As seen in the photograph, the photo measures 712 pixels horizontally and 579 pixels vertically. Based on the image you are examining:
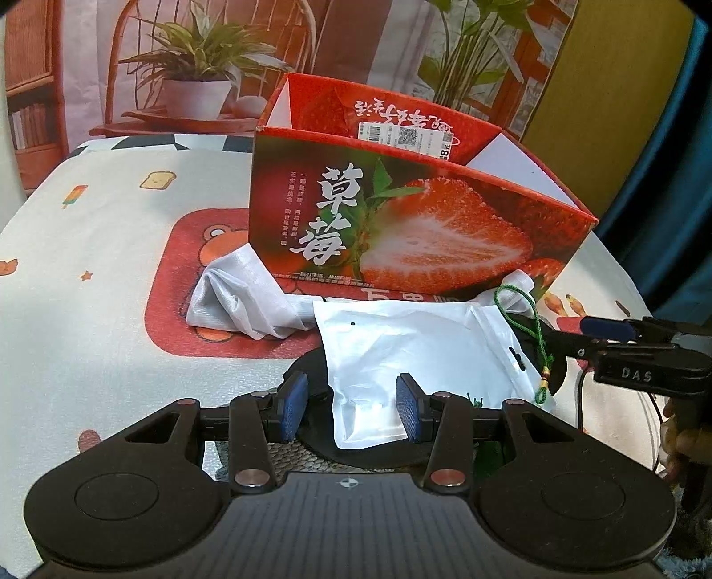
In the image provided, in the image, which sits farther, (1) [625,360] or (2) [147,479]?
(1) [625,360]

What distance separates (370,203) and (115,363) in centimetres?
20.4

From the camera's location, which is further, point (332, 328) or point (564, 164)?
point (564, 164)

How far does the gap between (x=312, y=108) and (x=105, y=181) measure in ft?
0.881

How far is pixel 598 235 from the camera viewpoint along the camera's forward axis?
0.627m

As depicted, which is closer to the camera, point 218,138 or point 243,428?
point 243,428

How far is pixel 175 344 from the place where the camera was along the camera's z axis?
0.659 ft

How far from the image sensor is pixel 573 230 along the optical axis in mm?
239

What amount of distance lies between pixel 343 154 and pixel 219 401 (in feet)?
0.547

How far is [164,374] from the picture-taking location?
185mm

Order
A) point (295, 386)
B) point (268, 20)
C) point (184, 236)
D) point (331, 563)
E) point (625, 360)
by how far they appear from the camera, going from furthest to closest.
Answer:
point (268, 20), point (184, 236), point (625, 360), point (295, 386), point (331, 563)

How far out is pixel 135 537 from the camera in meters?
0.035

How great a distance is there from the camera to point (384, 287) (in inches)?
10.75

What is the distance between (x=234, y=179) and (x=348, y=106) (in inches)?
6.28

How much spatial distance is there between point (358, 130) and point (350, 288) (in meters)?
0.221

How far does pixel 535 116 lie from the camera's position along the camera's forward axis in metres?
0.573

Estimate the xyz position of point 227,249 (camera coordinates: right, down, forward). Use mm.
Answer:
(-107, -44, 272)

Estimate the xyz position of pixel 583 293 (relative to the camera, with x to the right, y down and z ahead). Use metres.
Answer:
(0.319, -0.008, 0.374)

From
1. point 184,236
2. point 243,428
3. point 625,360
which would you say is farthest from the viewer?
point 184,236

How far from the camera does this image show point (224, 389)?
0.625 ft

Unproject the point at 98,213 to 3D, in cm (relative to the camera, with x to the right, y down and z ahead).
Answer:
(-26.4, -9.0, 26.5)

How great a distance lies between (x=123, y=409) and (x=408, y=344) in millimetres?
181

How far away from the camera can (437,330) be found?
0.671ft
